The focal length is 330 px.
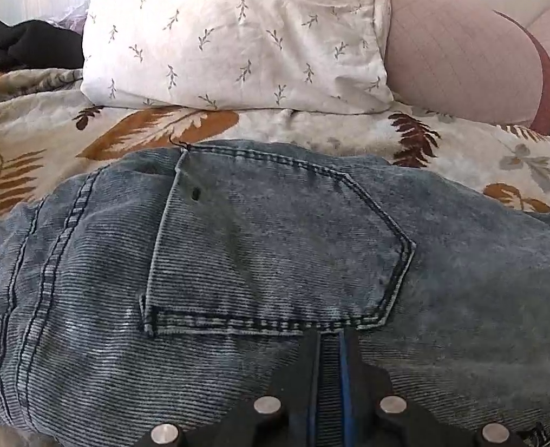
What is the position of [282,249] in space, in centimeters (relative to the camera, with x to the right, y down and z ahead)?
(0.3, 1.1, 13.9)

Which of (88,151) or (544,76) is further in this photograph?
(544,76)

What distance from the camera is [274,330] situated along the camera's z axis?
11.4cm

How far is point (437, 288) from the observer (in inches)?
5.86

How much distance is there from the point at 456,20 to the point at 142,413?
1.943ft

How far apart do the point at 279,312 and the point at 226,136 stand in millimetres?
224

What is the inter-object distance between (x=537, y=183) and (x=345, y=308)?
14.43 inches

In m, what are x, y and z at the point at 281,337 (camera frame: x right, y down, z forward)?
(0.002, 0.040, 0.113)

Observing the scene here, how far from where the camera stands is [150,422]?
0.085 m

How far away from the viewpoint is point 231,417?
0.070m

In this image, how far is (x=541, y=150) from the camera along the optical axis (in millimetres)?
417

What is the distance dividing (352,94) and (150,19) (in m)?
0.244

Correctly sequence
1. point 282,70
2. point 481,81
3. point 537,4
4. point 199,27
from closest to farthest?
point 199,27 → point 282,70 → point 481,81 → point 537,4

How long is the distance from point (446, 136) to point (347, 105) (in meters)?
0.131

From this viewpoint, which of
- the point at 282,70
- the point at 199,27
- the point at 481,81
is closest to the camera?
the point at 199,27

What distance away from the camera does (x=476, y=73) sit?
421 mm

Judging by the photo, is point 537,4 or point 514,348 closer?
point 514,348

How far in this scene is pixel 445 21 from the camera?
1.307 ft

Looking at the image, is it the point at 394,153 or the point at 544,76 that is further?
the point at 544,76

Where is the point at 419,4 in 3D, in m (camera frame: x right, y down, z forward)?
(0.202, -0.343, 0.393)

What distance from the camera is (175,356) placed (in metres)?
0.101

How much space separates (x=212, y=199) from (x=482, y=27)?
1.816 feet

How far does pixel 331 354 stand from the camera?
0.112 meters
